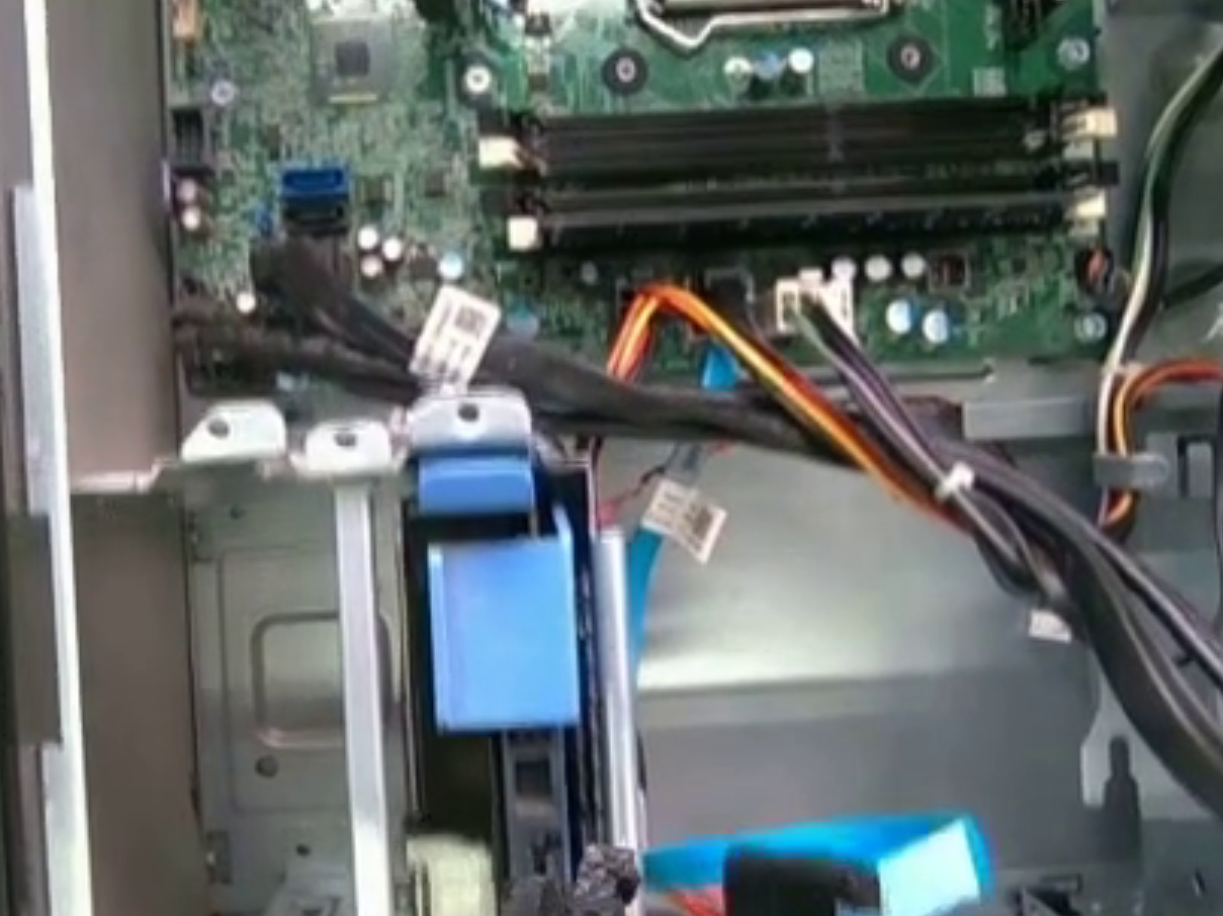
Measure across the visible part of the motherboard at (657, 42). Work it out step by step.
Physical size: about 24.4 cm
Endpoints: (168, 42), (1094, 42)
Size in the image = 1094 - 168 = 926 px
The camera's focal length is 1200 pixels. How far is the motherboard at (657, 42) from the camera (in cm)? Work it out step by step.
Distance from the camera = focal length * physical size / size in the image = 1200 * 24.4 / 926 = 31.6 cm
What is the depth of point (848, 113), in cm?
30.9
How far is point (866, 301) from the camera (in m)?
0.314
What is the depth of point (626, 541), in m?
0.288
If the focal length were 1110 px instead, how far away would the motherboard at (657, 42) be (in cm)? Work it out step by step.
Distance from the camera = focal length * physical size / size in the image = 1110 * 24.4 / 926 = 29.2 cm
